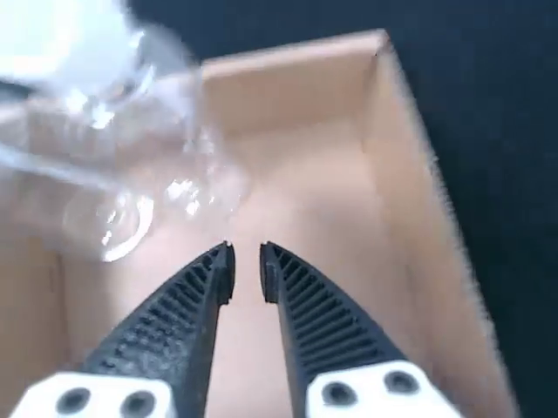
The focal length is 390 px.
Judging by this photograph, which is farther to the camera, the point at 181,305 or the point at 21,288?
the point at 21,288

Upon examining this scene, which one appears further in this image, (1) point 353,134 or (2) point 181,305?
(1) point 353,134

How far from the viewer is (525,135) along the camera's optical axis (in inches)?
7.19

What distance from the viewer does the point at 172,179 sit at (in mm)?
186

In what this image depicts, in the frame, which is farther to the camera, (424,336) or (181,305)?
(424,336)

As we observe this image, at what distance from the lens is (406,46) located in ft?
0.643

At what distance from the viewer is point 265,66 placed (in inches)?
5.81

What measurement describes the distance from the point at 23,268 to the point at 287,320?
0.405 ft

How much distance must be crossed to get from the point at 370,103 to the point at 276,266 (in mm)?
91

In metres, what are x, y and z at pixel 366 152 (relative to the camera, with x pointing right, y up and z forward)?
(0.043, 0.023, 0.184)

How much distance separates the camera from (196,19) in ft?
0.680

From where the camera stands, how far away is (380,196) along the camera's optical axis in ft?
0.586

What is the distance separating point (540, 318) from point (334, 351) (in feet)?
0.421

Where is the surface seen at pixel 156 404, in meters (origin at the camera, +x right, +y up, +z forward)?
(-0.021, -0.036, 0.070)

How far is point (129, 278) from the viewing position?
6.98 inches

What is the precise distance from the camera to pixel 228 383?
167mm

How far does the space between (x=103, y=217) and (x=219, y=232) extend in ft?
0.177

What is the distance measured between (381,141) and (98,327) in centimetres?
14.6

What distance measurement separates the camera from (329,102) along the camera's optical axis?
17.5 centimetres

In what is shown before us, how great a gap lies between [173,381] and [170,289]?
0.030 metres

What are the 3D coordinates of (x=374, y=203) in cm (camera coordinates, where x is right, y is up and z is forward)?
(4.5, 0.0, 17.9)
